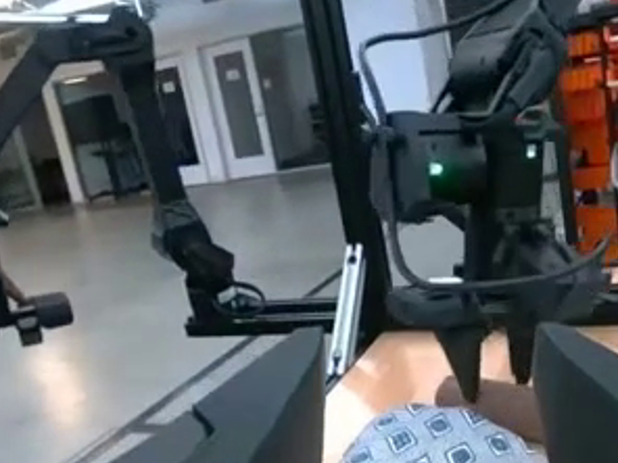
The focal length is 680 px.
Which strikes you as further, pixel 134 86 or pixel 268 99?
pixel 268 99

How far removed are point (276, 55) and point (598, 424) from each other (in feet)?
17.68

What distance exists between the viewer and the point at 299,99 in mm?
5300

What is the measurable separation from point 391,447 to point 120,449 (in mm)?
2195

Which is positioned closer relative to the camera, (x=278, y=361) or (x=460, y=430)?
(x=278, y=361)

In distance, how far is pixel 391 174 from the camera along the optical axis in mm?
449

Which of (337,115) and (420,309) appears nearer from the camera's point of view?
(420,309)

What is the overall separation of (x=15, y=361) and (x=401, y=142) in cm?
355.3

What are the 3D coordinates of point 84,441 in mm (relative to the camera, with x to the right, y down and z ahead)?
(-810, 764, 2507)

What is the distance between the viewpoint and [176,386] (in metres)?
2.81

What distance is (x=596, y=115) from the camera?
2401 mm

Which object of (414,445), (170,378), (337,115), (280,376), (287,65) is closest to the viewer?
(280,376)

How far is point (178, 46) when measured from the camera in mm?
5502

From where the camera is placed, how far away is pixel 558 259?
45.2 centimetres

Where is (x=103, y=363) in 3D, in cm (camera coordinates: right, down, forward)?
(-96.4, 62.8, 326.5)

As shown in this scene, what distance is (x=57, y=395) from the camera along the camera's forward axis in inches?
117.90

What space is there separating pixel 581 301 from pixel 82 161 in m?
5.29

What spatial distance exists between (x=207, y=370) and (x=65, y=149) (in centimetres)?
305.6

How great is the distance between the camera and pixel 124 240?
5.37m

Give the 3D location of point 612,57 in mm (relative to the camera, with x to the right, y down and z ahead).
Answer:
(1042, -597, 2239)

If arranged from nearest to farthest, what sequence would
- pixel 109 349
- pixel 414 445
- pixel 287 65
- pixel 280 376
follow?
pixel 280 376, pixel 414 445, pixel 109 349, pixel 287 65

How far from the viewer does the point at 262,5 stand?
5259 mm

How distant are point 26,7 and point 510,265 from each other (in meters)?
5.79
